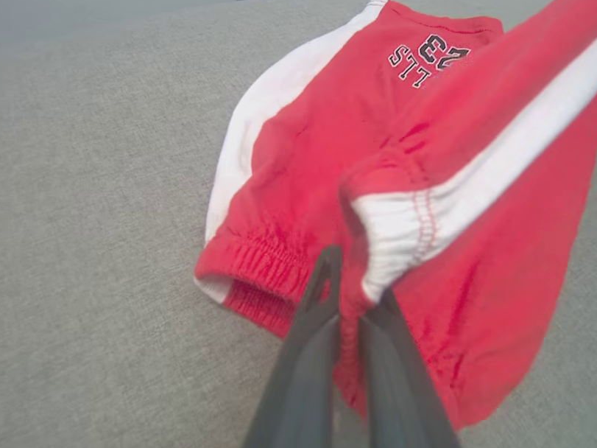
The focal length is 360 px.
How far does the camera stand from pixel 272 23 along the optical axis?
0.32 meters

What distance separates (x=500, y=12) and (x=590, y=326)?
36.2cm

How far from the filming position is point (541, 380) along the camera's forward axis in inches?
6.35

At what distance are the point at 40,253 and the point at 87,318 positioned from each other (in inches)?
1.67

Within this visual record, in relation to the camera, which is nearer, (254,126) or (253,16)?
(254,126)

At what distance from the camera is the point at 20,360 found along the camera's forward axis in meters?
0.16

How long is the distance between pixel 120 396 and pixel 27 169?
13.5 cm

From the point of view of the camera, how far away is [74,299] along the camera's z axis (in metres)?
0.17

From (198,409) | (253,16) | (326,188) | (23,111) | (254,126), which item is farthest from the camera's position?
(253,16)

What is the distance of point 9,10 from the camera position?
0.49 m

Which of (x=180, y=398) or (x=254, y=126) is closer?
(x=180, y=398)

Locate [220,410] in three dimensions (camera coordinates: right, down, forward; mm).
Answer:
(-31, 75, 149)

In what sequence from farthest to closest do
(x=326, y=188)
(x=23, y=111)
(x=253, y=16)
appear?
1. (x=253, y=16)
2. (x=23, y=111)
3. (x=326, y=188)

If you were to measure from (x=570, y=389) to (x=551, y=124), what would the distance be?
0.15 m

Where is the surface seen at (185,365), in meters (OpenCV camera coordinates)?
(-0.046, 0.059, 0.157)

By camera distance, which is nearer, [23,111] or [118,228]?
[118,228]

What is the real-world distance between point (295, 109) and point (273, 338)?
13.5 cm

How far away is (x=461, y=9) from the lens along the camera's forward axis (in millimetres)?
366

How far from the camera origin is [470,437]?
0.488 feet

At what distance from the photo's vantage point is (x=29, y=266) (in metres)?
0.18

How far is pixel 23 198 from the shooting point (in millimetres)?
200

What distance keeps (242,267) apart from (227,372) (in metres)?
0.04

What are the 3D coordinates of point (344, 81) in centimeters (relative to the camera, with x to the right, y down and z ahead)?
(3.2, -9.6, 24.3)
